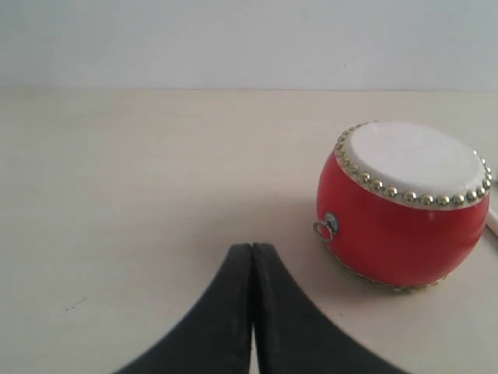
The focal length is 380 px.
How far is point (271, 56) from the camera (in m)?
0.637
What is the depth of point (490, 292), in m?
0.338
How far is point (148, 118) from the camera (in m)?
0.583
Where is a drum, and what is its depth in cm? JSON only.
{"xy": [403, 192], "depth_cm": 28.2}
